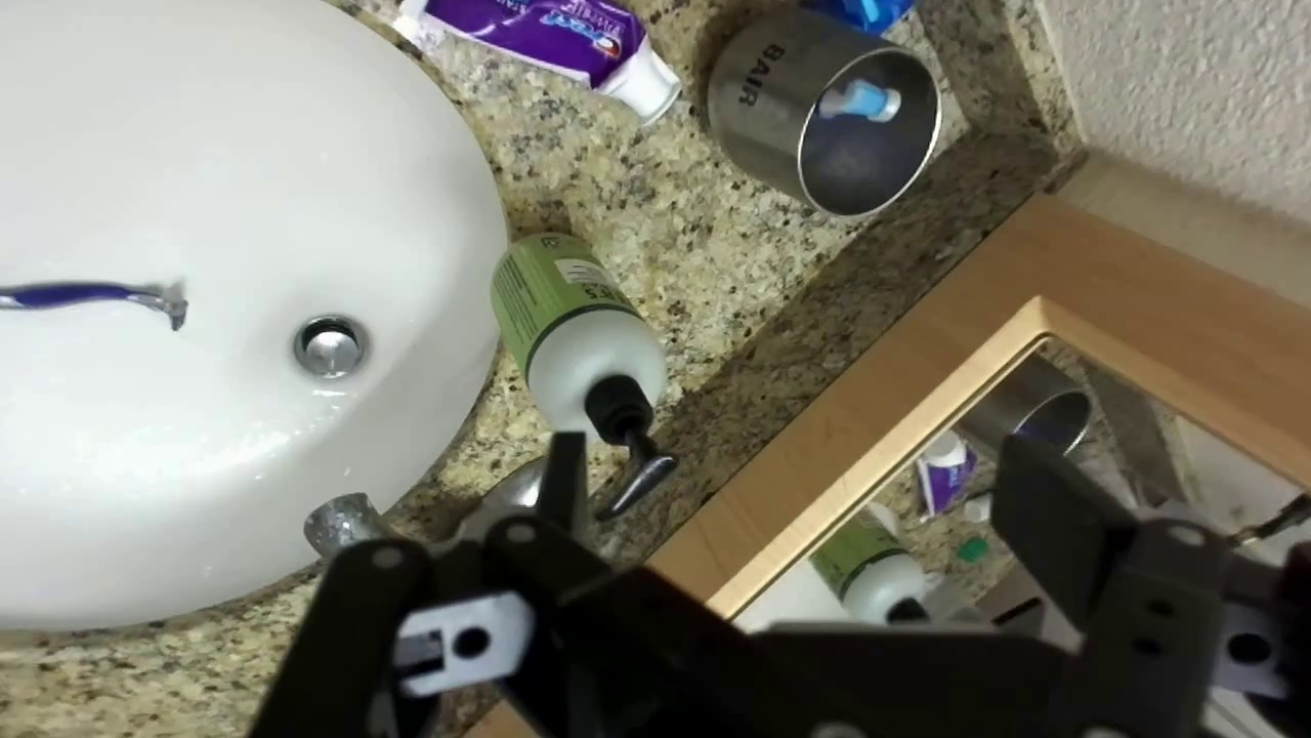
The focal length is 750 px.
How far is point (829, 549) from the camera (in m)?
0.671
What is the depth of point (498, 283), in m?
0.401
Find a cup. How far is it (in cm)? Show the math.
Pixel: (761, 127)
Edge pixels: (715, 59), (930, 161)
Size in the image = √((930 - 715)² + (161 - 59)²) = 238 px
True size ≈ 11.9 cm
Distance from the camera = focal length × true size / size in the image = 750 × 11.9 / 238 = 37.5 cm
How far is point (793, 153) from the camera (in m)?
0.331
